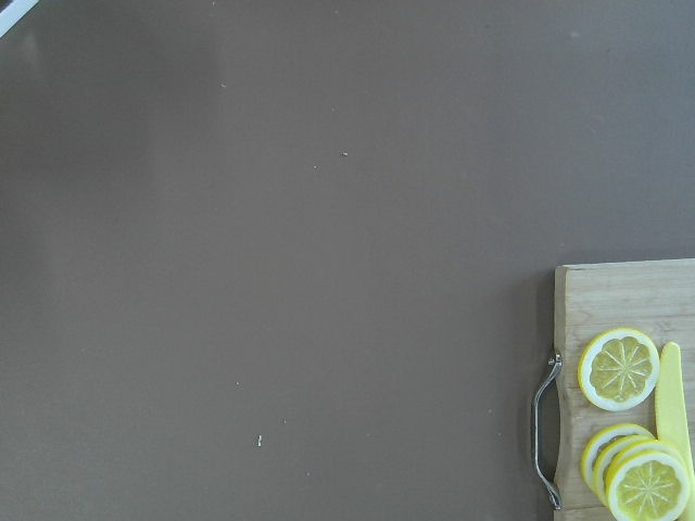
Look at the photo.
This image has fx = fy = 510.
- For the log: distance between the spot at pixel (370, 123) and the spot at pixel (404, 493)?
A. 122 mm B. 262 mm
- B
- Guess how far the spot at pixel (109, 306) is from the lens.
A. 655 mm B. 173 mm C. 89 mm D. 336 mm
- D
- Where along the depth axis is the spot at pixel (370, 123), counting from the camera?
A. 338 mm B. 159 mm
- A
